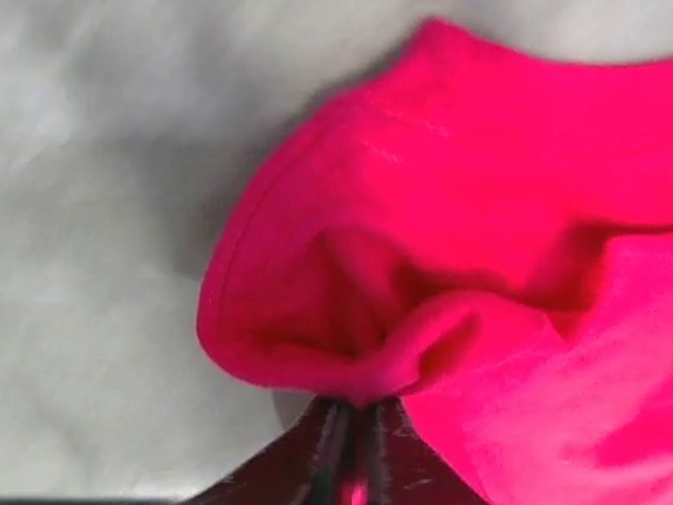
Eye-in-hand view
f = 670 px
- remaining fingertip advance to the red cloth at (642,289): 3.1 cm
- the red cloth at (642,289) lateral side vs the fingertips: right
